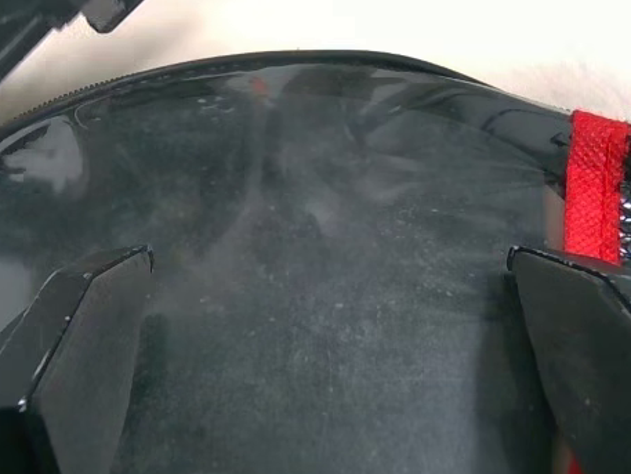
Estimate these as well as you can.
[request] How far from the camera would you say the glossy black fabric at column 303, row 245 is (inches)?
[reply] ~4.6 in
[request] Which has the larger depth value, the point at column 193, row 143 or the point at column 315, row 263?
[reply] the point at column 193, row 143
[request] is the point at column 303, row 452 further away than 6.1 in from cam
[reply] no
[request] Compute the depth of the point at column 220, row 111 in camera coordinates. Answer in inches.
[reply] ~5.5 in
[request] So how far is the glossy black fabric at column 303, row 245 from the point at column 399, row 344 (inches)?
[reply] ~1.2 in
